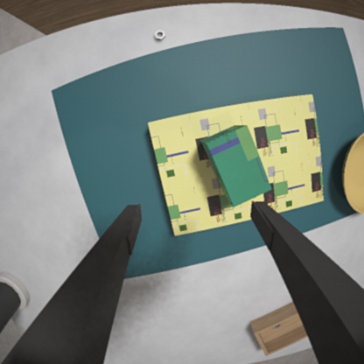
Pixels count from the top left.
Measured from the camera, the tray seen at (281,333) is 0.421 m away.
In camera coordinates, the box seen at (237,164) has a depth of 0.249 m.
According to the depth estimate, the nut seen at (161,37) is 0.291 m from the camera.
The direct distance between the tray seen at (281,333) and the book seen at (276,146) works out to 0.400 m.
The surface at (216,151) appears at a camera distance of 0.246 m.
